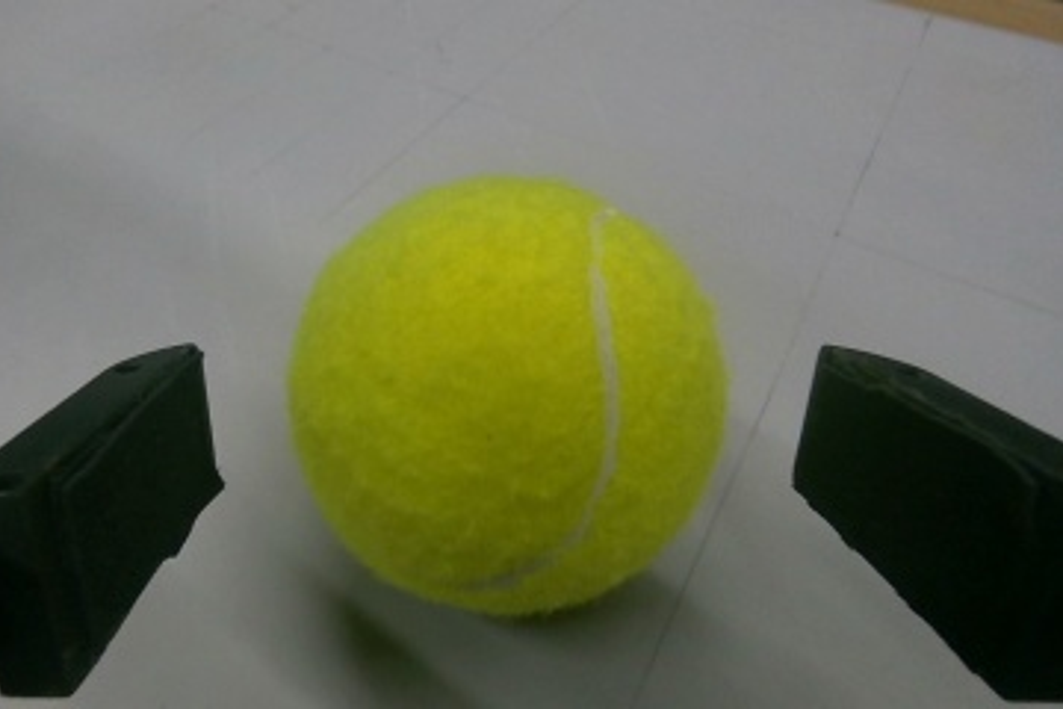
> Give me the range from the camera to the desk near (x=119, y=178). Give it in mm. Use a full sentence.
The desk is at a depth of 186 mm.
> Hey, how wide's the ball (mm)? Use a full sentence.
In reality, the ball is 57 mm wide.
> Need depth of the ball from the camera. Give it in mm. Use a full sentence.
In this image, the depth of the ball is roughly 71 mm.
